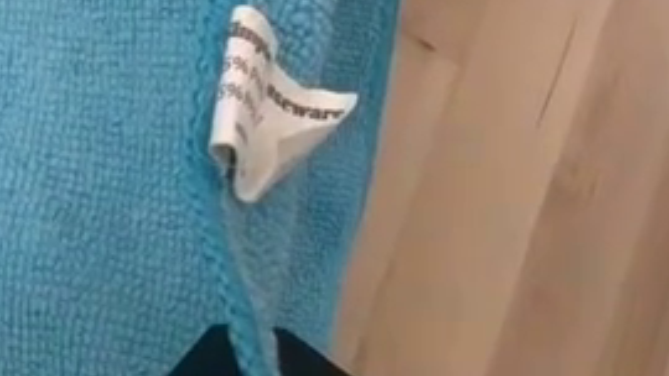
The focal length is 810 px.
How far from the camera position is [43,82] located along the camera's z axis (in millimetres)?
152

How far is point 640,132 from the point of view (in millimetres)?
274

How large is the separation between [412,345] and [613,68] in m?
0.109

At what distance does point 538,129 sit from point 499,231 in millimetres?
32

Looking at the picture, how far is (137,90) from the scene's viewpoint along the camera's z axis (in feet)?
0.524

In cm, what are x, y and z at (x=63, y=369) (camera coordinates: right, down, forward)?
(-5.3, 3.6, 15.0)

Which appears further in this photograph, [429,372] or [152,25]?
[429,372]

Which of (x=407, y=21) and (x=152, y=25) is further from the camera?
(x=407, y=21)

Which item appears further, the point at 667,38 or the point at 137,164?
the point at 667,38

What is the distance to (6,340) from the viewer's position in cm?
14.5

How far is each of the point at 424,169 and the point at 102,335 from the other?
0.105 metres

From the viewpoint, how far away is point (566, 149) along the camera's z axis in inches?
10.06

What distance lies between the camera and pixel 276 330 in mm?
103

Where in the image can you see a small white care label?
(266, 107)

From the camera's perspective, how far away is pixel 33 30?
5.99 inches

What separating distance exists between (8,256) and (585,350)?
7.30 inches

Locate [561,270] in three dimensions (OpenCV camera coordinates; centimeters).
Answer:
(6.6, 2.5, 25.6)

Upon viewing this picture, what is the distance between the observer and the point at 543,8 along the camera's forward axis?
0.813 ft
